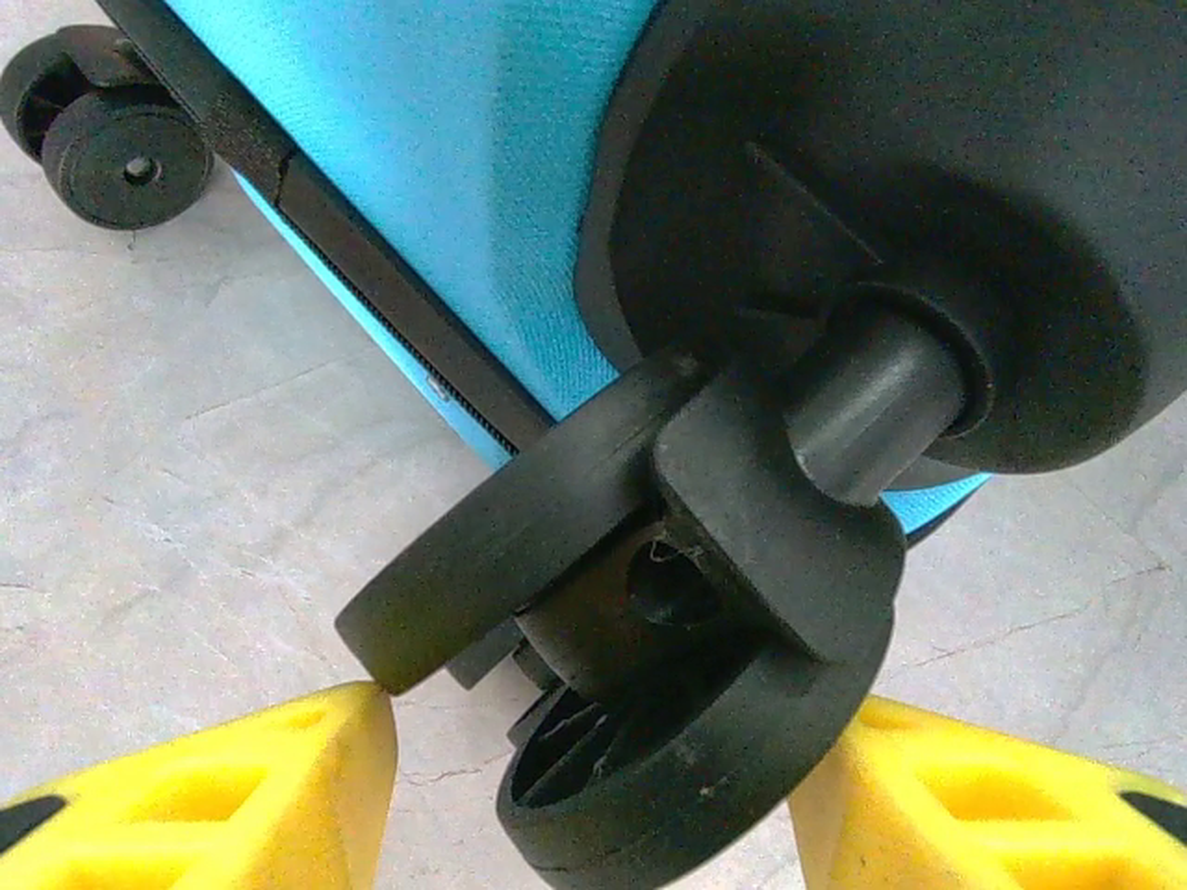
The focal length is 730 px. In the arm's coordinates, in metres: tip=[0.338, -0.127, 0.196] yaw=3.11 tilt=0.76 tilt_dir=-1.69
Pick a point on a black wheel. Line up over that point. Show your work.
Black wheel: pixel (631, 670)
Going straight down, the gripper lands at: (589, 723)
Gap right in the image: about 0.004 m
Gap up in the image: about 0.006 m
Image right, in the arm's axes = (cos(yaw), sin(yaw)) = (cos(3.11), sin(3.11)) = (-1.000, 0.032)
Image up, in the arm's axes = (-sin(yaw), cos(yaw)) = (-0.032, -1.000)
Move = gap right * image right + gap up * image up = 0.004 * (-1.000, 0.032) + 0.006 * (-0.032, -1.000) = (-0.004, -0.006) m
Target = tip + move = (0.338, -0.127) + (-0.004, -0.006) = (0.334, -0.133) m
Length of the move = sqrt((-0.004)^2 + (-0.006)^2) = 0.007 m
Lined up before moving (within 0.02 m)? 0.007 < 0.02, so yes
